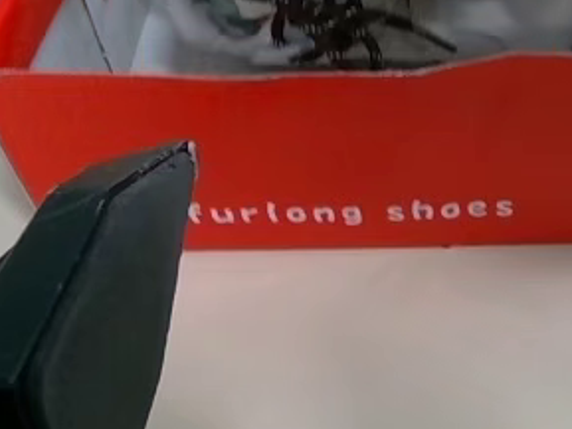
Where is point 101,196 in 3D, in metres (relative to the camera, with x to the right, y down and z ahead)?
(-0.018, -0.002, 0.079)

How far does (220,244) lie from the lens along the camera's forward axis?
243 millimetres

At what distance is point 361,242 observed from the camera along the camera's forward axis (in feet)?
0.78

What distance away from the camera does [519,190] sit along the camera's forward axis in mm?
212

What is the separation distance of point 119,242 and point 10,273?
10 mm

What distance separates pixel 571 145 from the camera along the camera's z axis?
19.4 cm

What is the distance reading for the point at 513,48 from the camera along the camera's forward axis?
235mm

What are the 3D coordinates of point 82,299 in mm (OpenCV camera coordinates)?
(-17, 7, 70)

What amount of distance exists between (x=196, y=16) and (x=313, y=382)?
0.409 feet

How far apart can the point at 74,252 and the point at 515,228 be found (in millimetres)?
177

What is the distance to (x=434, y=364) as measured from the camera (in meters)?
0.22

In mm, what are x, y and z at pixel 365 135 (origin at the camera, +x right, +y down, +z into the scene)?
(20, -20, 196)

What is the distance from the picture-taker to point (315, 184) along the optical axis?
21.5 centimetres

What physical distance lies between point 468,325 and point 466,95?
73 millimetres

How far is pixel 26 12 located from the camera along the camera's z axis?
0.725 ft

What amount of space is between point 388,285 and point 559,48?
91 millimetres

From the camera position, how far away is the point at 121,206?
80 mm
